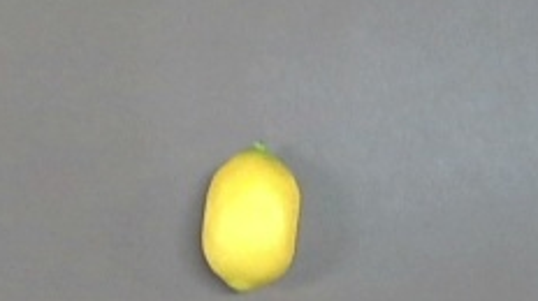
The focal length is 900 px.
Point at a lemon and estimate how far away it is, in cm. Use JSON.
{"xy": [251, 211], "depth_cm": 53.2}
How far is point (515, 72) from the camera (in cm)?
58.6
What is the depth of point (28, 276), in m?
0.60
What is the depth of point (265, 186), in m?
0.53
